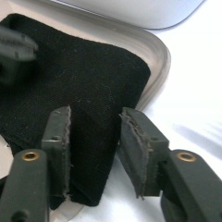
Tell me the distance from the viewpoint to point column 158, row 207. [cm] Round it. 11 cm
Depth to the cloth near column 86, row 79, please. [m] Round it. 0.11 m
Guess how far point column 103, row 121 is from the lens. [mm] 96 mm
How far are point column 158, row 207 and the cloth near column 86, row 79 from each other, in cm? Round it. 8 cm
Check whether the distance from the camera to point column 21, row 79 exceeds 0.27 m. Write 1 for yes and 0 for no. 0
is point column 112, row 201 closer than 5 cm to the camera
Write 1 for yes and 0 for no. 0
